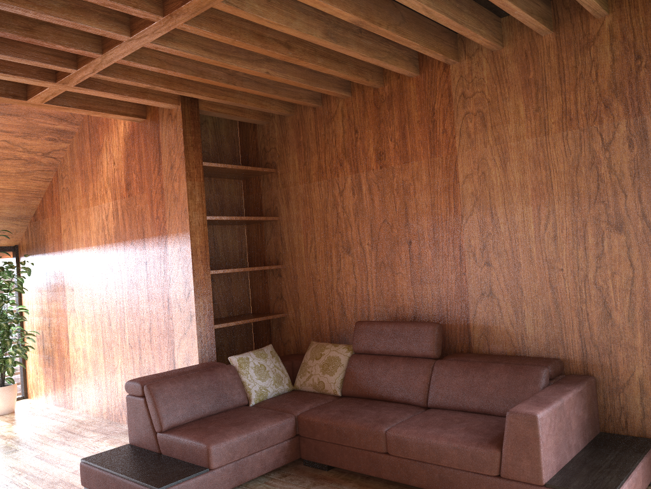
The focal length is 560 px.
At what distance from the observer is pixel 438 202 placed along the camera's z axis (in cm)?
350

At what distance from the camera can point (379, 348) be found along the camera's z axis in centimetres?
353

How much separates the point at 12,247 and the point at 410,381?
4524 millimetres

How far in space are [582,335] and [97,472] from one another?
2644 mm

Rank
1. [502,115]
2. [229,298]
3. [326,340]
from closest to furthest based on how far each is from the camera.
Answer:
[502,115] < [326,340] < [229,298]

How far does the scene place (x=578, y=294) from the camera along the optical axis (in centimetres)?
297

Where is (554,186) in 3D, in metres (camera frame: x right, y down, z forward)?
(1.18, -0.33, 3.03)

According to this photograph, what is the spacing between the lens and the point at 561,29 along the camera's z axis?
299 cm

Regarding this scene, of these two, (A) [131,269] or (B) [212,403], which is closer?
(B) [212,403]

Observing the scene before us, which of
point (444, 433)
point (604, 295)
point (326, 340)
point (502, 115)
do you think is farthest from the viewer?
point (326, 340)

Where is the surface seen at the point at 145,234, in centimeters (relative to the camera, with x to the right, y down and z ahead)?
(-140, -10, 417)

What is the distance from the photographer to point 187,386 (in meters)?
3.29

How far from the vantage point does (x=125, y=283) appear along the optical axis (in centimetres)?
438

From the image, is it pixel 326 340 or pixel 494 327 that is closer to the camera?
pixel 494 327

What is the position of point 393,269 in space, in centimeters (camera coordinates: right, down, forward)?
(39, 15, 374)

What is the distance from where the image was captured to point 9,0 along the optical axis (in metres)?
2.28

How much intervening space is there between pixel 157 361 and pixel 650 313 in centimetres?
318

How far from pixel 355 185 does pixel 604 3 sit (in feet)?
5.99

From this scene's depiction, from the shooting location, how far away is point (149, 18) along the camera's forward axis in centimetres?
249

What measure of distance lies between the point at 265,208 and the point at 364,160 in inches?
41.7

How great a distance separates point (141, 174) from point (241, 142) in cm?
91

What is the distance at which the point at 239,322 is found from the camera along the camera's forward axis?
406 centimetres

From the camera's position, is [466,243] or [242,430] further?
[466,243]
